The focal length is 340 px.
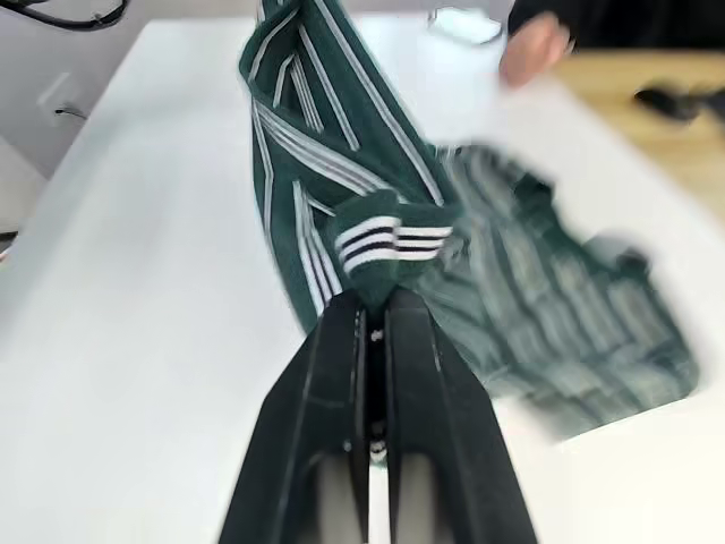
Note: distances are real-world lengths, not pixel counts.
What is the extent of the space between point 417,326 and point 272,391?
0.031 m

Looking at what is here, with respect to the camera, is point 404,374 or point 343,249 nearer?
point 404,374

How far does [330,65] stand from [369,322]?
114 millimetres

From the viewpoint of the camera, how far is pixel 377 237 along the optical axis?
0.088 metres

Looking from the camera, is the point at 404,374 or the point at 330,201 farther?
the point at 330,201

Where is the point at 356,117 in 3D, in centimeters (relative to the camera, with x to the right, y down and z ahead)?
(-0.2, -6.4, 12.7)

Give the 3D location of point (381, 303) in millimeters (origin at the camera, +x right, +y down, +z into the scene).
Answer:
(5, 3, 82)

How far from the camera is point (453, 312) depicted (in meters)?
0.267

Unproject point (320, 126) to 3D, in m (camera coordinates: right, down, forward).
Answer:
(-0.016, -0.063, 0.134)

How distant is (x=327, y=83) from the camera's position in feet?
0.444

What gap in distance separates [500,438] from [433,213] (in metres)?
0.068

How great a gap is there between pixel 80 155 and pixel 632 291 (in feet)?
1.983

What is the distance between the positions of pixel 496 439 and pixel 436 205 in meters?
0.070

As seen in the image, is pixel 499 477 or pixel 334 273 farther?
pixel 334 273

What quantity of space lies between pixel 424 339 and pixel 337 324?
0.018 meters

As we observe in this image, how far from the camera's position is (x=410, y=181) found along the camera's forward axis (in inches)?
4.36

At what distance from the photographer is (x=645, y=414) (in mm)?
239

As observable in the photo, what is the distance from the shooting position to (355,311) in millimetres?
75

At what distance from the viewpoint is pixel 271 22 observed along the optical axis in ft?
0.467

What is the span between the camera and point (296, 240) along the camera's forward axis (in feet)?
0.428

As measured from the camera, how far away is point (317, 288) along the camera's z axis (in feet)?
0.381
